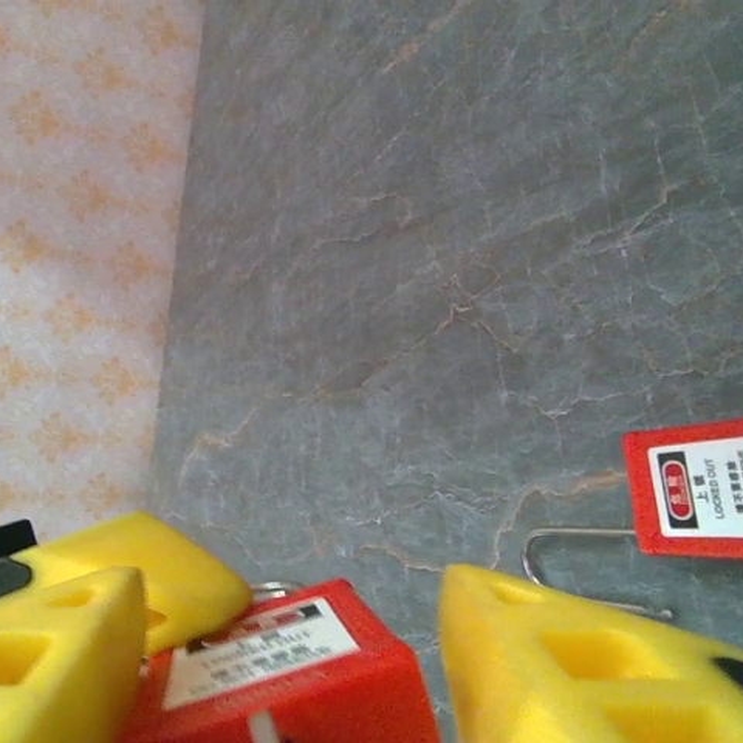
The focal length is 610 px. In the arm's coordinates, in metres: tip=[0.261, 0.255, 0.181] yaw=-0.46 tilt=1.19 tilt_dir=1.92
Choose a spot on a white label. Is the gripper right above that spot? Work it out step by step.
White label: pixel (709, 483)
Spot straight below the gripper: (322, 592)
Offset right in the image ~ -0.009 m (measured parallel to the ground, though from here the point appears right of the landing spot)
Offset up in the image ~ 0.020 m
Image right, in the arm's axes = (cos(yaw), sin(yaw)) = (cos(-0.46), sin(-0.46)) = (0.896, -0.444)
Image up, in the arm's axes = (-sin(yaw), cos(yaw)) = (0.444, 0.896)
Move = offset right * image right + offset up * image up = -0.009 * (0.896, -0.444) + 0.020 * (0.444, 0.896) = (0.001, 0.022) m
New position = tip + move = (0.261, 0.255) + (0.001, 0.022) = (0.262, 0.277) m
Distance to move = sqrt(0.001**2 + 0.022**2) = 0.022 m
Lined up (within 0.02 m)? 0.022 >= 0.02, so no
